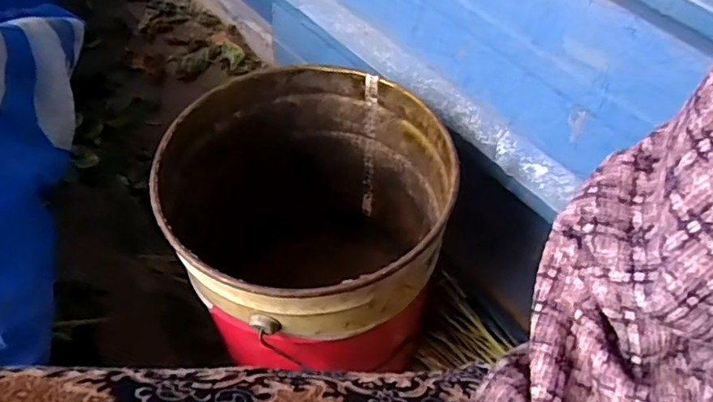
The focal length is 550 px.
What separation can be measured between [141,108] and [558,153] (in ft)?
2.838

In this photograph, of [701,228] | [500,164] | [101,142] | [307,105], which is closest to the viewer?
[701,228]

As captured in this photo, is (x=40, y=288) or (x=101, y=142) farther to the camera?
(x=101, y=142)

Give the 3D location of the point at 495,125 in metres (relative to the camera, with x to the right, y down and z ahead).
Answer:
(0.156, -0.084, 0.615)

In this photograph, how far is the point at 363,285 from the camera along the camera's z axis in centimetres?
45.8

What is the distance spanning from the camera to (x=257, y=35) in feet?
3.765

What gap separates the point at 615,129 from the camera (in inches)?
19.89

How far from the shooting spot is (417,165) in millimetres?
663

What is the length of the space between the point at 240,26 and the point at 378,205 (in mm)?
630

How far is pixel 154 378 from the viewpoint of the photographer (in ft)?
0.703

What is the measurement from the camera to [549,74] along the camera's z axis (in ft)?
1.741

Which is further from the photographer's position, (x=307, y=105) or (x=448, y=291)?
(x=448, y=291)

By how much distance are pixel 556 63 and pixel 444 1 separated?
147 millimetres

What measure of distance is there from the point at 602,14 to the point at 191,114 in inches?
16.03

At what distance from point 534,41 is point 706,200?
380 mm

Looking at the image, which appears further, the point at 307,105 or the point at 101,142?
the point at 101,142

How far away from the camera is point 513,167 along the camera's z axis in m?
0.603

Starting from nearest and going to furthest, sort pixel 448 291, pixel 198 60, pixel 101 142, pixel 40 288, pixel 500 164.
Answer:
1. pixel 40 288
2. pixel 500 164
3. pixel 448 291
4. pixel 101 142
5. pixel 198 60

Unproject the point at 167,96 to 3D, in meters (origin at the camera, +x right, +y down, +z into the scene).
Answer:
(-0.385, -0.213, 1.139)

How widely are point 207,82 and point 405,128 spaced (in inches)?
24.83

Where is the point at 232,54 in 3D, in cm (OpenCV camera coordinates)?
(-26.1, -30.8, 117.0)

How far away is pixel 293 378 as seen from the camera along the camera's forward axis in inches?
9.78

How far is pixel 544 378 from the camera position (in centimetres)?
23.8
